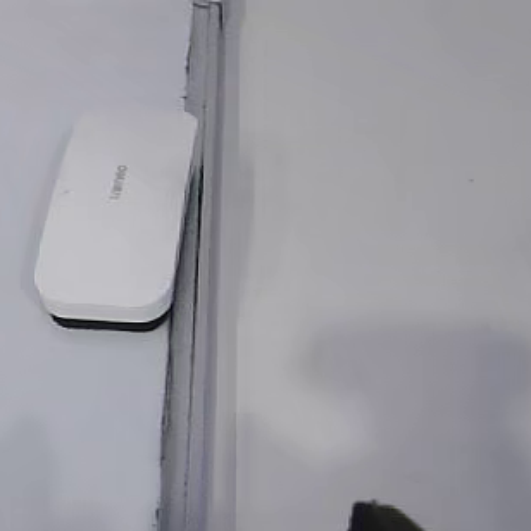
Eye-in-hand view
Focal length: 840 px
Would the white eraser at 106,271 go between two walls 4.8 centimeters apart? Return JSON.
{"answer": false}
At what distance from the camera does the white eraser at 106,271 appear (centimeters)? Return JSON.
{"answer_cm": 36.9}
